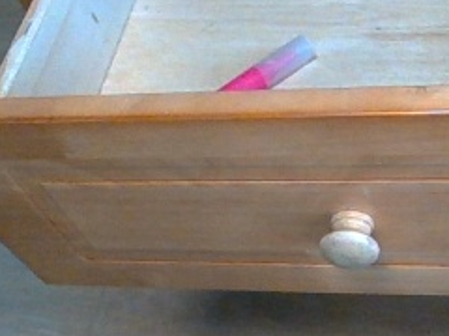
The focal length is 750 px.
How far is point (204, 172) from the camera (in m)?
0.30
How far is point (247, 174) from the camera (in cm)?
29.6
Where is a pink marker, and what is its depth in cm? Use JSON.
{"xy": [294, 55], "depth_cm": 42.1}
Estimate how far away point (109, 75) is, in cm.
44.3
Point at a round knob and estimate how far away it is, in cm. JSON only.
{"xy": [348, 247], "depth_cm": 30.2}
